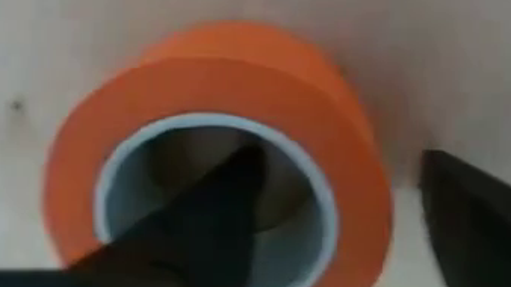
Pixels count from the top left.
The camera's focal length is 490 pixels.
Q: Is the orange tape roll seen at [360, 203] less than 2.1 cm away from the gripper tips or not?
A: nope
